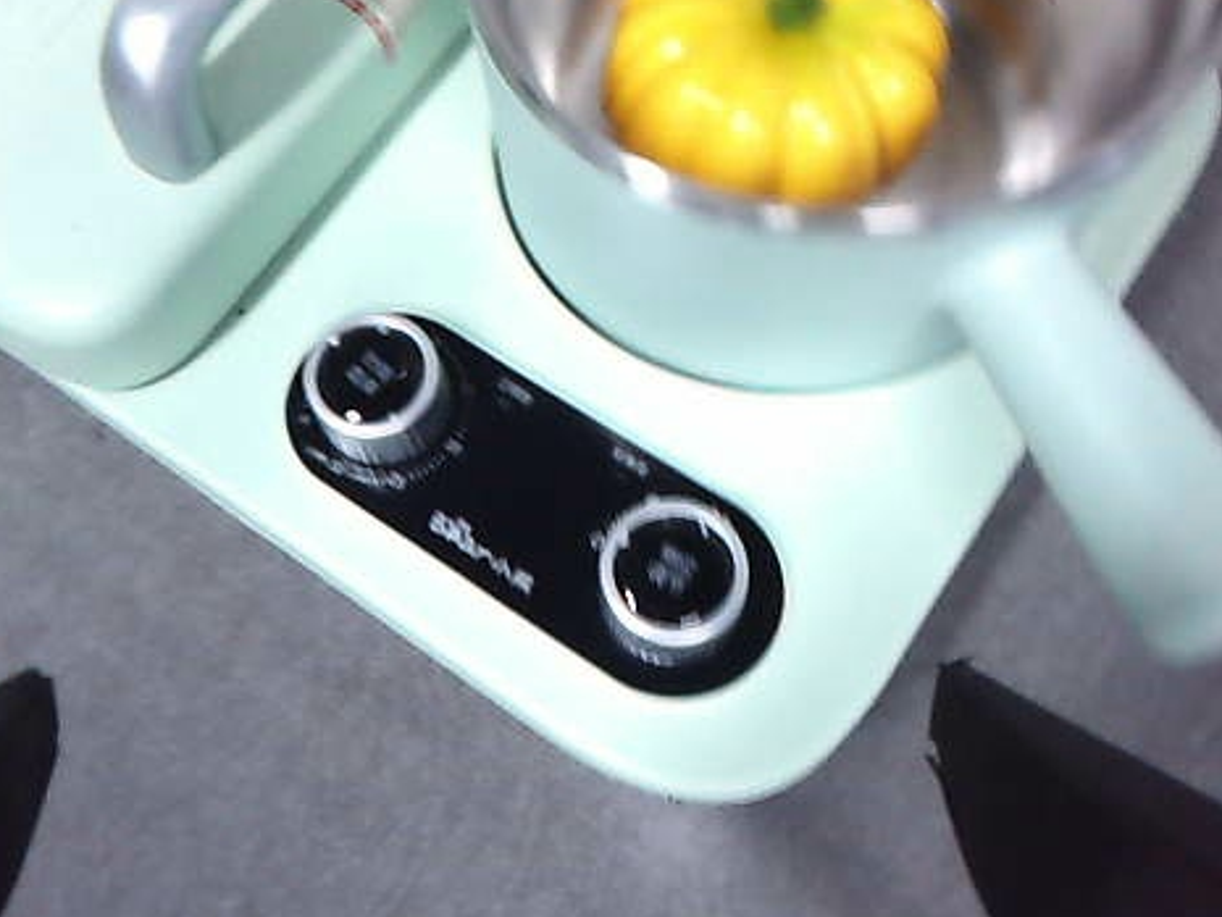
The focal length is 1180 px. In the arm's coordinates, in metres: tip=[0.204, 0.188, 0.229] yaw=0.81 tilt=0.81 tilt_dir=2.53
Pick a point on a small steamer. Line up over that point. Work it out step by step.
Small steamer: pixel (734, 282)
Where the gripper would land: (610, 862)
Offset right in the image ≈ 0.035 m
Offset up in the image ≈ 0.102 m
Image right, in the arm's axes = (cos(yaw), sin(yaw)) = (cos(0.81), sin(0.81)) = (0.689, 0.724)
Image up, in the arm's axes = (-sin(yaw), cos(yaw)) = (-0.724, 0.689)
Move = offset right × image right + offset up × image up = 0.035 × (0.689, 0.724) + 0.102 × (-0.724, 0.689) = (-0.050, 0.096) m
Target = tip + move = (0.204, 0.188) + (-0.050, 0.096) = (0.154, 0.284) m
Distance to move = √((-0.050)² + 0.096²) = 0.108 m
Already lined up (within 0.02 m)? 0.108 ≥ 0.02, so no
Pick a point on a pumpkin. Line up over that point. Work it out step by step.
Pumpkin: pixel (779, 51)
Where the gripper would land: (610, 862)
Offset right in the image ≈ 0.049 m
Offset up in the image ≈ 0.160 m
Image right, in the arm's axes = (cos(yaw), sin(yaw)) = (cos(0.81), sin(0.81)) = (0.689, 0.724)
Image up, in the arm's axes = (-sin(yaw), cos(yaw)) = (-0.724, 0.689)
Move = offset right × image right + offset up × image up = 0.049 × (0.689, 0.724) + 0.160 × (-0.724, 0.689) = (-0.082, 0.146) m
Target = tip + move = (0.204, 0.188) + (-0.082, 0.146) = (0.122, 0.334) m
Distance to move = √((-0.082)² + 0.146²) = 0.167 m
Already lined up (within 0.02 m)? 0.167 ≥ 0.02, so no
